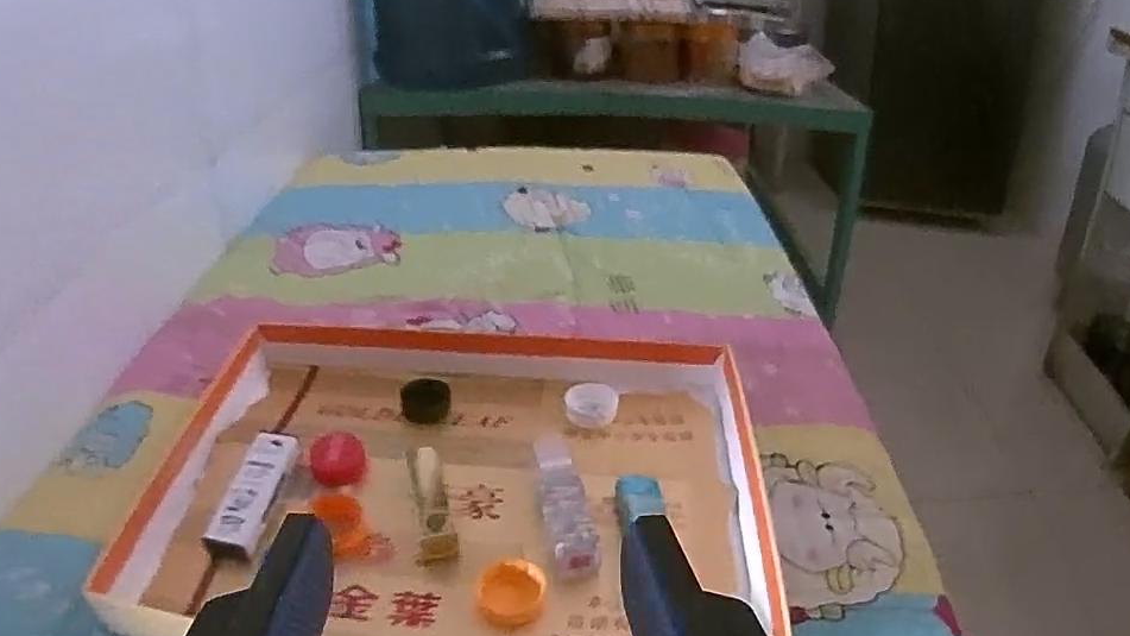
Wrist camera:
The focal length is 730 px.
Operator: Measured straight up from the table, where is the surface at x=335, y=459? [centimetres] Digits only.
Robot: 1.8
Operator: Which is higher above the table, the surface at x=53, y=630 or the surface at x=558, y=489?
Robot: surface at x=558, y=489
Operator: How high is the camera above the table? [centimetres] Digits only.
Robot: 27.0
